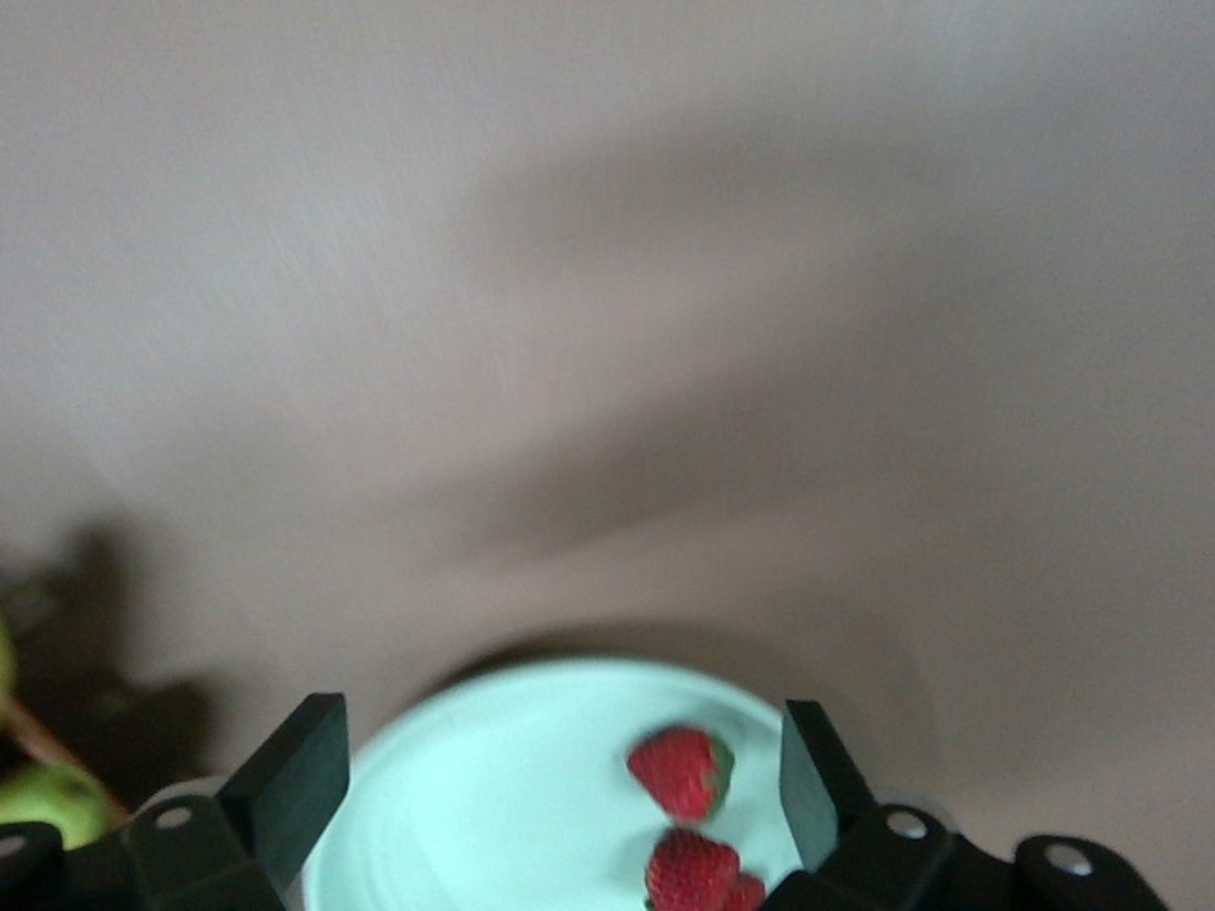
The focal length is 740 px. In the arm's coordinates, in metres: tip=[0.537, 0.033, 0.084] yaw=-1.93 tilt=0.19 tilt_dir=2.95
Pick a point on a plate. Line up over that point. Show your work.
Plate: at (515, 799)
Where the gripper would land: (574, 573)
Gap right in the image ≈ -0.025 m
Gap up in the image ≈ -0.092 m
Image right, in the arm's axes = (cos(yaw), sin(yaw)) = (cos(-1.93), sin(-1.93)) = (-0.352, -0.936)
Image up, in the arm's axes = (-sin(yaw), cos(yaw)) = (0.936, -0.352)
Move = gap right * image right + gap up * image up = -0.025 * (-0.352, -0.936) + (-0.092) * (0.936, -0.352) = (-0.077, 0.056) m
Target = tip + move = (0.537, 0.033) + (-0.077, 0.056) = (0.460, 0.089) m
Length of the move = sqrt((-0.077)^2 + 0.056^2) = 0.095 m
Lined up to begin with (within 0.02 m)? 0.095 >= 0.02, so no
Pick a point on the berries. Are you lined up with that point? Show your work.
Berries: at (682, 771)
Where the gripper would land: (574, 573)
Gap right in the image ≈ 0.036 m
Gap up in the image ≈ -0.071 m
Image right, in the arm's axes = (cos(yaw), sin(yaw)) = (cos(-1.93), sin(-1.93)) = (-0.352, -0.936)
Image up, in the arm's axes = (-sin(yaw), cos(yaw)) = (0.936, -0.352)
Move = gap right * image right + gap up * image up = 0.036 * (-0.352, -0.936) + (-0.071) * (0.936, -0.352) = (-0.079, -0.009) m
Target = tip + move = (0.537, 0.033) + (-0.079, -0.009) = (0.458, 0.024) m
Length of the move = sqrt((-0.079)^2 + (-0.009)^2) = 0.080 m
Lined up (within 0.02 m)? 0.080 >= 0.02, so no
